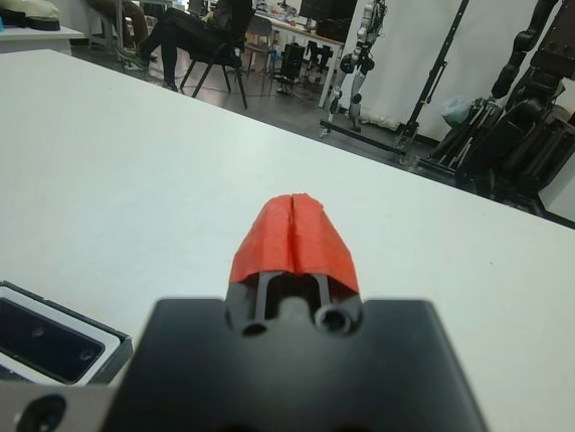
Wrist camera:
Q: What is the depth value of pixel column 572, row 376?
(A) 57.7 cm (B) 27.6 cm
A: B
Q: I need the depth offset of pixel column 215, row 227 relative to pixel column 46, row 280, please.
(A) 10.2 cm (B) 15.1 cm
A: A
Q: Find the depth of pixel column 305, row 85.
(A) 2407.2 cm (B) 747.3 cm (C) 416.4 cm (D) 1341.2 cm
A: C
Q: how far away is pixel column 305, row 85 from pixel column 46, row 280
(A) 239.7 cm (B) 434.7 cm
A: B
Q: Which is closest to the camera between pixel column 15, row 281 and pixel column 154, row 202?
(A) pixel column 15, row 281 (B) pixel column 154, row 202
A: A
